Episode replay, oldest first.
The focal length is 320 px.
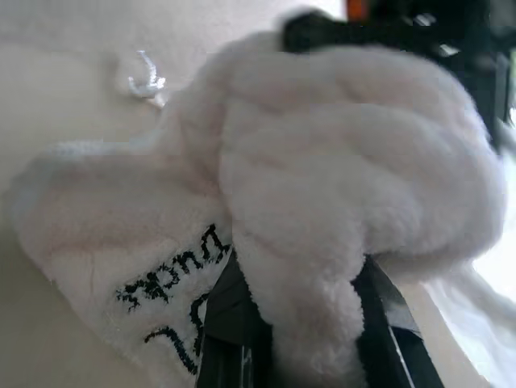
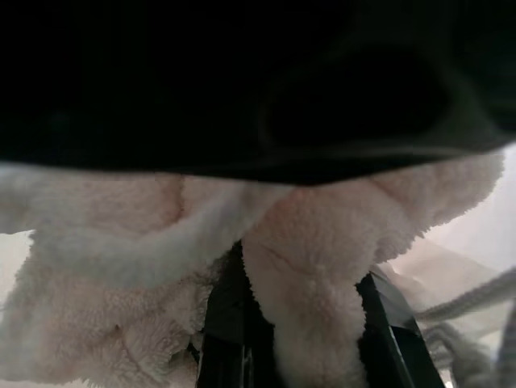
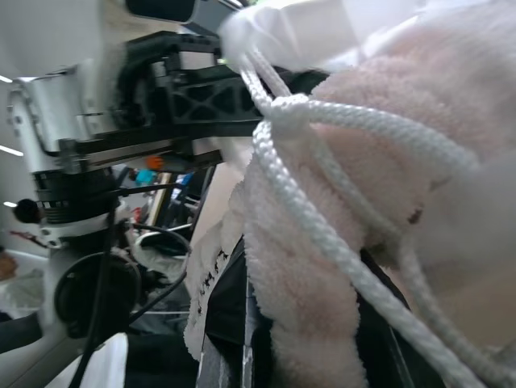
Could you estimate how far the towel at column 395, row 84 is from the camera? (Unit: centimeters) 6.1
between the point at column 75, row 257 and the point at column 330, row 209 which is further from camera point at column 75, row 257
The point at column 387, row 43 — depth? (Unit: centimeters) 6.9
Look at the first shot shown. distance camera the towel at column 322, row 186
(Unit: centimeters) 5.8
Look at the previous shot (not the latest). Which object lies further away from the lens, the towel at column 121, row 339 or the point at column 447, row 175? towel at column 121, row 339
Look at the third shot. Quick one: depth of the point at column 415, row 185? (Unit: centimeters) 6.1
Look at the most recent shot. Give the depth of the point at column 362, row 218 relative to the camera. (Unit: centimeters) 6.3
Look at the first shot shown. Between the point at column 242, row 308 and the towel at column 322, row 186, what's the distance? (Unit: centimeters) 2.7
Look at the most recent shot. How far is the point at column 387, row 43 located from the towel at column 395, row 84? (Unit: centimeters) 1.4
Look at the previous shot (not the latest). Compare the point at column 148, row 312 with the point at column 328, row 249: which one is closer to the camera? point at column 328, row 249
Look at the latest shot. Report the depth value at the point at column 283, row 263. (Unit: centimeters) 5.7
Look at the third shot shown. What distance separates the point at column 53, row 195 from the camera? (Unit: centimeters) 20.7
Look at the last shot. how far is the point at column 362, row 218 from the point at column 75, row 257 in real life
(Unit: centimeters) 21.5
